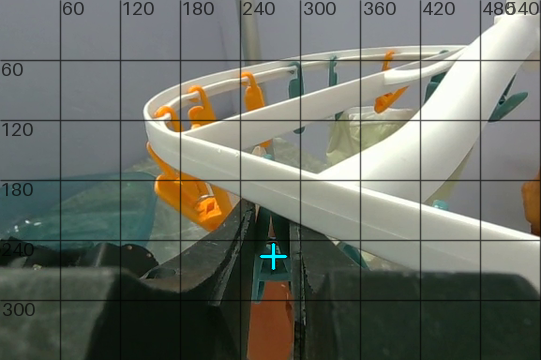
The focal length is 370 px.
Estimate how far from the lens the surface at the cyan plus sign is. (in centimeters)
The depth of the surface at the cyan plus sign is 14.0 cm.
